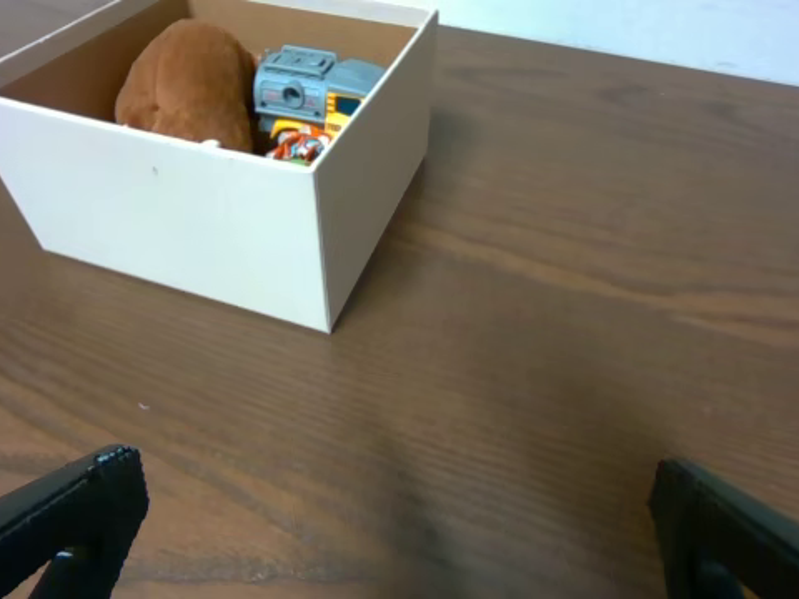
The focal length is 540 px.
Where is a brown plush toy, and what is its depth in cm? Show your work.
Pixel: (185, 99)
Opposite edges: (131, 66), (251, 93)
Size in pixels = √((251 − 131)² + (93 − 66)²) = 123 px
Physical size ≈ 7.1 cm
Distance from the camera = focal length × physical size / size in pixels = 540 × 7.1 / 123 = 31.2 cm
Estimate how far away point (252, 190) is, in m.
0.222
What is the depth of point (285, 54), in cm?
34.3
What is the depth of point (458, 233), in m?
0.342
